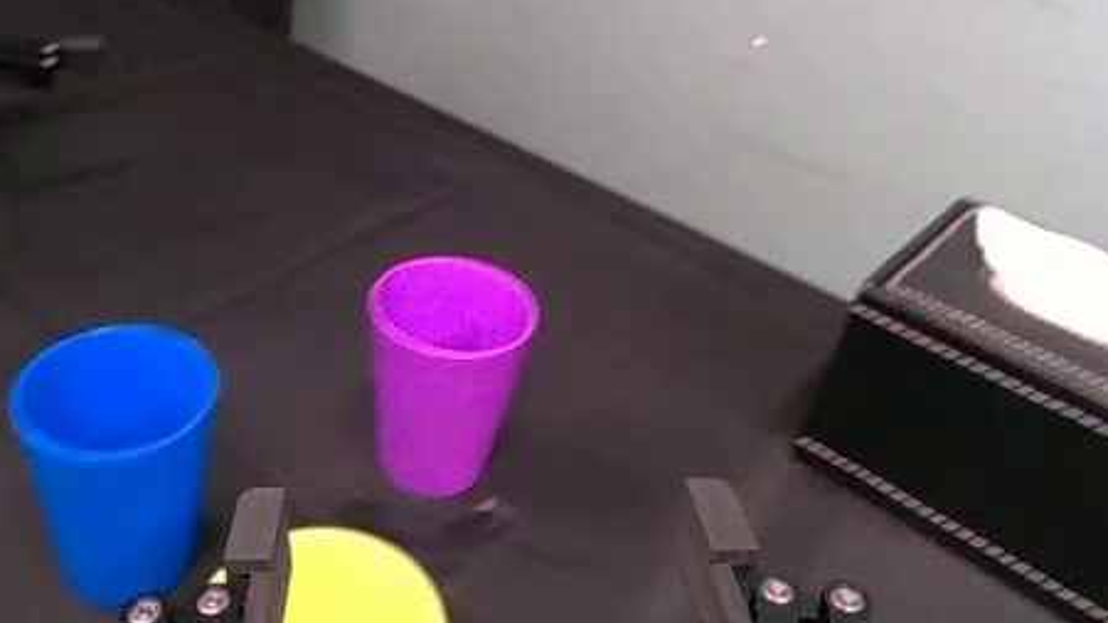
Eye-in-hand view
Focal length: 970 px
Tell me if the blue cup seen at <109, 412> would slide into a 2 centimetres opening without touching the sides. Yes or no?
No

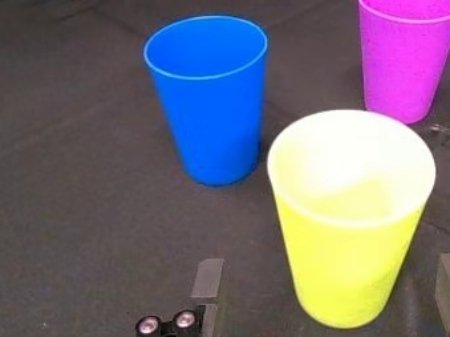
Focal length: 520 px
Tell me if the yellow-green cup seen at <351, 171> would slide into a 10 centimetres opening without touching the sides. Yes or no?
Yes

